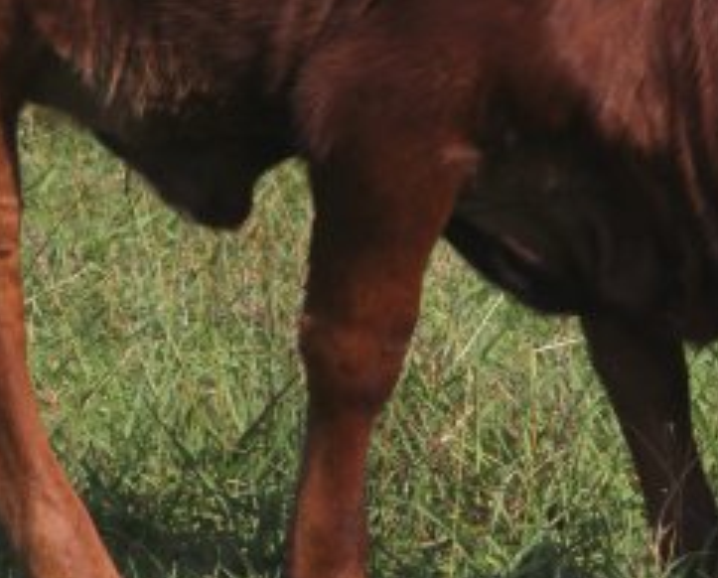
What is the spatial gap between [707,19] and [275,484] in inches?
49.4

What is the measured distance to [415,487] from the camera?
16.8ft

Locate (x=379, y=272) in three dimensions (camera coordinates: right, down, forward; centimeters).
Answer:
(3, -3, 455)

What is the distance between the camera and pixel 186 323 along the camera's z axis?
5867mm

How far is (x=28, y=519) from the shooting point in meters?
4.75

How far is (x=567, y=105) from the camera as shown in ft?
14.6

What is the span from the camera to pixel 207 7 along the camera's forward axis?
4.56m

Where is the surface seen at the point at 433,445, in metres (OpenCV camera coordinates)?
(0.13, 0.27, 5.11)

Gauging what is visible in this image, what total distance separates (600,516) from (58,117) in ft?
3.86

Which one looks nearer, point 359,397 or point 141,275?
point 359,397

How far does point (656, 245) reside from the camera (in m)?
4.61

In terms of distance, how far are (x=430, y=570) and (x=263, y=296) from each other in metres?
1.16

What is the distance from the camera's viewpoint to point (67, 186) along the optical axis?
278 inches

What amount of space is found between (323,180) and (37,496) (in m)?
0.71

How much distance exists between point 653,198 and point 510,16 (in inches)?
14.8

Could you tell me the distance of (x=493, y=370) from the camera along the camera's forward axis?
5491mm

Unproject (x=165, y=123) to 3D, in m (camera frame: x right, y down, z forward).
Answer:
(-0.31, -0.26, 4.70)

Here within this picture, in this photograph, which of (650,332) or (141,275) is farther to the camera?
(141,275)

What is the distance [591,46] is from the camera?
441 cm

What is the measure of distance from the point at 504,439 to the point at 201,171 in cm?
78
